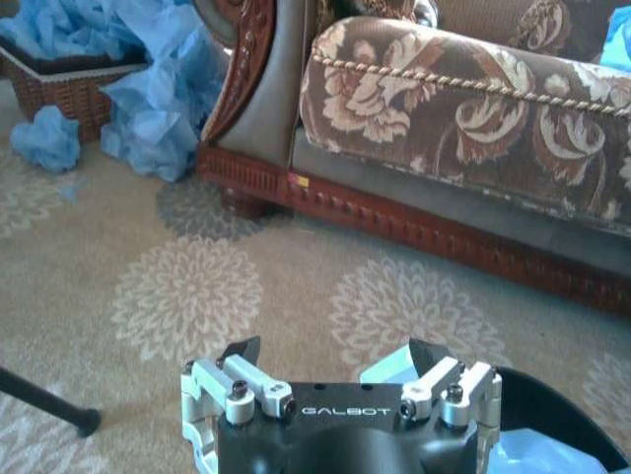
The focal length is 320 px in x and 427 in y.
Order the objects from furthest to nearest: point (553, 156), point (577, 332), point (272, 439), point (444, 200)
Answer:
1. point (577, 332)
2. point (444, 200)
3. point (553, 156)
4. point (272, 439)

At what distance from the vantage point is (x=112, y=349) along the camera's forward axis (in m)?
0.61

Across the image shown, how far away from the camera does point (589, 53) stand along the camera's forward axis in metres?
1.07

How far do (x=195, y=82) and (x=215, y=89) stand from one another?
0.228 feet

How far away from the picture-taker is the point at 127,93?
1027mm

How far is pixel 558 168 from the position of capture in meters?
0.66

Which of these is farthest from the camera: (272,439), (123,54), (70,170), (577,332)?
(123,54)

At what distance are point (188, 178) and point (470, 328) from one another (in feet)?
3.03

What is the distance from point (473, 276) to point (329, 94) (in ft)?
2.04

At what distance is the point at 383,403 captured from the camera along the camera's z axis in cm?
12.5

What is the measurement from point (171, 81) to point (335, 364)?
0.83 m

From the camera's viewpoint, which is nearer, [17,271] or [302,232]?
[17,271]

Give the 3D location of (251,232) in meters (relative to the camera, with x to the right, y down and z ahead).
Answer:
(-0.202, -0.016, 0.937)

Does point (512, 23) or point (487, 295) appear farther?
point (512, 23)

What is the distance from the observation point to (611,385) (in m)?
0.78

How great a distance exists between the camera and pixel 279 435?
0.356 ft

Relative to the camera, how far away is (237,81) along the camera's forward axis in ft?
2.60

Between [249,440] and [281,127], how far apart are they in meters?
0.76

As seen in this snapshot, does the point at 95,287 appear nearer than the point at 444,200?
Yes

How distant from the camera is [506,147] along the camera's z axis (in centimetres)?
66.3

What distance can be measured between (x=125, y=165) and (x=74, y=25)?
1.285ft

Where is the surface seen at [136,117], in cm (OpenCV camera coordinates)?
(-56.5, -28.1, 97.6)

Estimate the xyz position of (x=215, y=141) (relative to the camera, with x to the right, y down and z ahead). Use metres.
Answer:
(-0.289, -0.201, 0.878)
